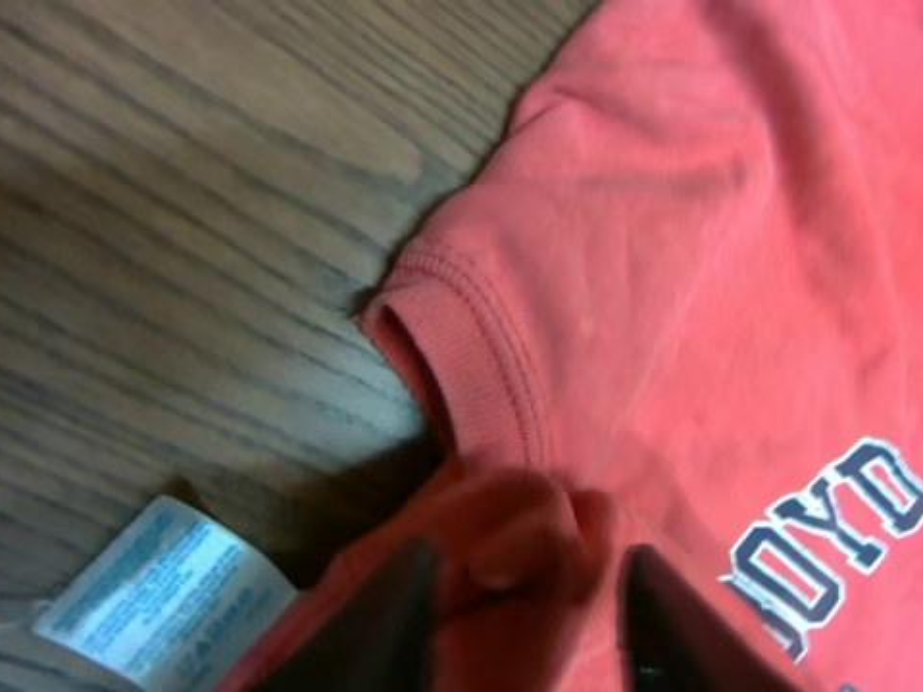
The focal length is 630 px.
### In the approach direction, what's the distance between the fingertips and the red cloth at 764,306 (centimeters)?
10.0 cm in the pointing direction.

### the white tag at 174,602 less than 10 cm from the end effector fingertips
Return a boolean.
true

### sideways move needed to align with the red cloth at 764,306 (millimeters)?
It's 69 mm to the right.

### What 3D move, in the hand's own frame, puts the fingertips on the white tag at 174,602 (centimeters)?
It's 7.1 cm to the left, 2.9 cm down and 1.8 cm forward.

